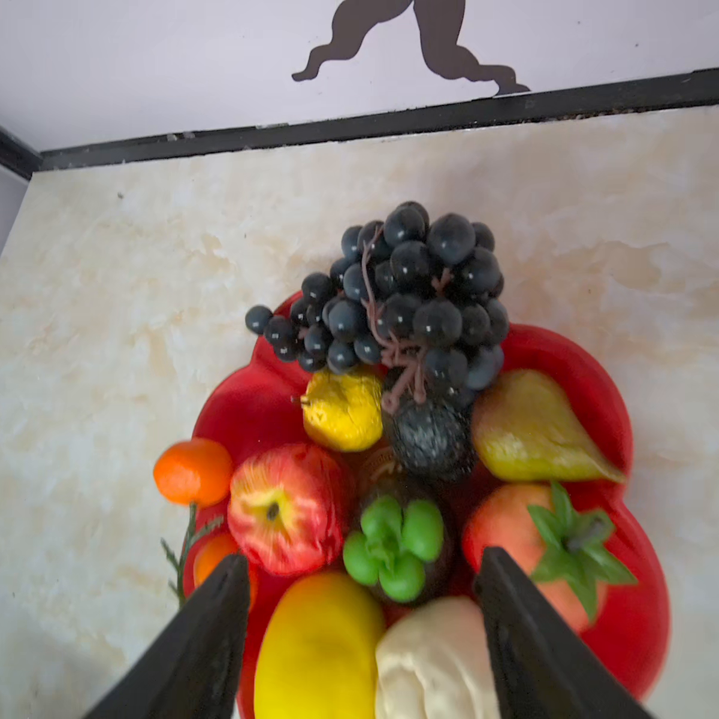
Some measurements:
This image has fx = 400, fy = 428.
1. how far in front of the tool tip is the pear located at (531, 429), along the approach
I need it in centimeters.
About 8.3 cm
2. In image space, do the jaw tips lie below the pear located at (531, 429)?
Yes
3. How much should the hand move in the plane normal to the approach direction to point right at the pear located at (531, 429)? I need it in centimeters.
7.3 cm right, 2.3 cm down
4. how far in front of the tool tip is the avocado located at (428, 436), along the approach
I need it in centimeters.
About 10.3 cm
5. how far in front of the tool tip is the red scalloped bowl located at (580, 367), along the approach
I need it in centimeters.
About 10.6 cm
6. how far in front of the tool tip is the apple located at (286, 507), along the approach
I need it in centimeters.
About 9.0 cm
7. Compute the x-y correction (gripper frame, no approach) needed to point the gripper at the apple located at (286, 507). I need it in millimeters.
42 mm left, 76 mm down
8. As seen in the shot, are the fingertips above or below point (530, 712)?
Above
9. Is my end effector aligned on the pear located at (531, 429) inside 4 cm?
No
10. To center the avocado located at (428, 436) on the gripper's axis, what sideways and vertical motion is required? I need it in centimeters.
3.2 cm right, 4.2 cm down
